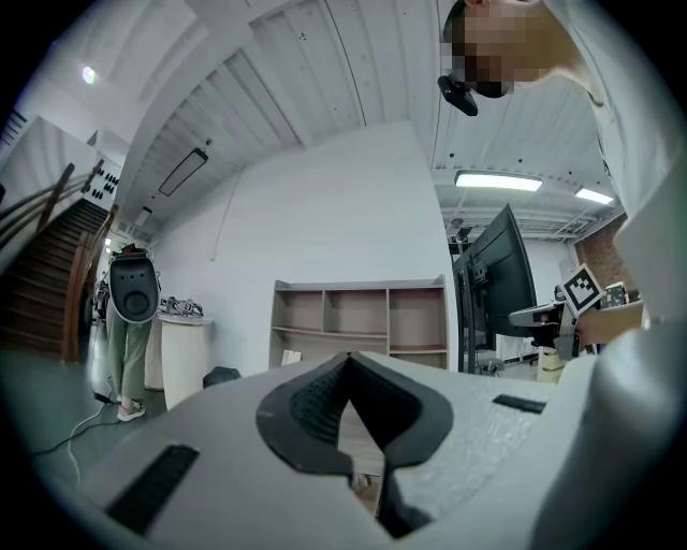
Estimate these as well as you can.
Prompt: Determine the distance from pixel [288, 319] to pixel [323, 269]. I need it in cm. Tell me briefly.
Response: Straight line: 38.2 centimeters.

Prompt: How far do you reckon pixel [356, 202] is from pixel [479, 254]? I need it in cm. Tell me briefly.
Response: That's roughly 98.0 centimeters.

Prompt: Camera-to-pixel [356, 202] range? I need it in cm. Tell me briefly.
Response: About 103.5 centimeters from the camera.

